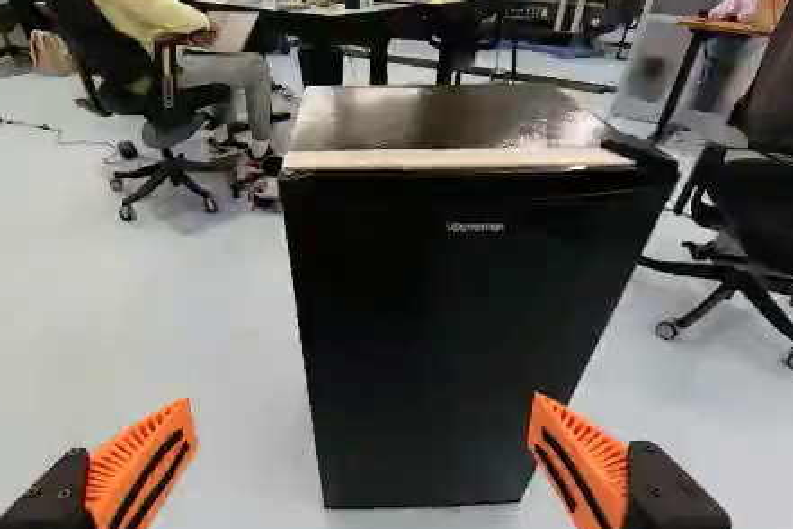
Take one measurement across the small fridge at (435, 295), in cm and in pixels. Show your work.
Real span ≈ 46.1 cm
Opposite edges: (295, 298), (623, 293)
Span in the image = √((623 − 295)² + (298 − 293)²) = 328 px
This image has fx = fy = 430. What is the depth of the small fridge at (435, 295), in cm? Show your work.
Distance from the camera = focal length × real span / span in the image = 430 × 46.1 / 328 = 60.4 cm
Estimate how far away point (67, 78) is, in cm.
495.3
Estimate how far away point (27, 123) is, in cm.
358.1
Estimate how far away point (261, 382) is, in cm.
129.4
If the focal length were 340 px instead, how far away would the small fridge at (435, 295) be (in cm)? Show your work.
Distance from the camera = focal length × real span / span in the image = 340 × 46.1 / 328 = 47.8 cm
